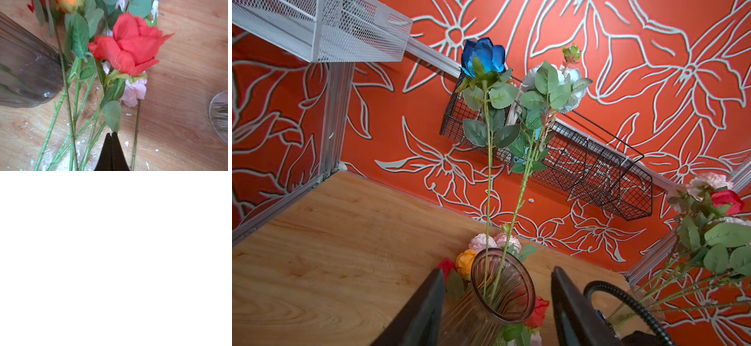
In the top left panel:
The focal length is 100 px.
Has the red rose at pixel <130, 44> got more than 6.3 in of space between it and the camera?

No

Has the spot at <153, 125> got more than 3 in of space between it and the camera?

Yes

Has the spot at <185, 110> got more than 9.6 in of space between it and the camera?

No

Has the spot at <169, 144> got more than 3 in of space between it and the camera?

Yes

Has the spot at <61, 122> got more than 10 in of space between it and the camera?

No

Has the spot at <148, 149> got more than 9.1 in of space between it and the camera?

No

